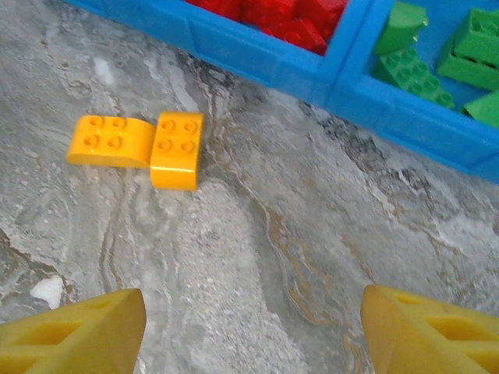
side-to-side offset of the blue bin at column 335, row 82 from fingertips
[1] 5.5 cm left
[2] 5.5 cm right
2
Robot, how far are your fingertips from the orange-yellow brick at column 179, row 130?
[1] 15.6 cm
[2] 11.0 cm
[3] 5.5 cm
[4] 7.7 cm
1
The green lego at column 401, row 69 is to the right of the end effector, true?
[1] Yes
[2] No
1
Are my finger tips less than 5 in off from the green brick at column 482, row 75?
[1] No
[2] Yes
1
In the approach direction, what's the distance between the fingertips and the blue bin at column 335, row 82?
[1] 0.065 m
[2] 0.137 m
2
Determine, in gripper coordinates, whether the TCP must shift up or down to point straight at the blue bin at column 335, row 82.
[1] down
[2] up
2
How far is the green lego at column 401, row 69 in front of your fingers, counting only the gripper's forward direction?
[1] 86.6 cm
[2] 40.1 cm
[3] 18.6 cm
3
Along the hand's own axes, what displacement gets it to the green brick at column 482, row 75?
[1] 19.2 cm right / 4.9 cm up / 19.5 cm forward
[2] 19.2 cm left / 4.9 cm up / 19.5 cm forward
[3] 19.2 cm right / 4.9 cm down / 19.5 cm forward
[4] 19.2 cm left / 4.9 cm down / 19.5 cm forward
1
